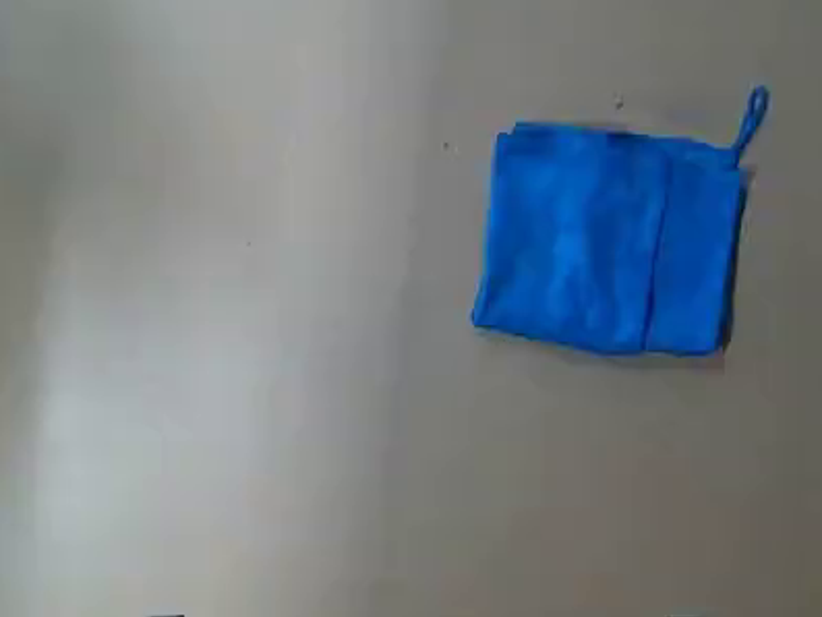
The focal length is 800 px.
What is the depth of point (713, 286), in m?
0.561
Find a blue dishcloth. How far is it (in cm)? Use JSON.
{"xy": [609, 249], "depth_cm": 55.8}
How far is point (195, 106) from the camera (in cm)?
55.7
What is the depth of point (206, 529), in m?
0.600
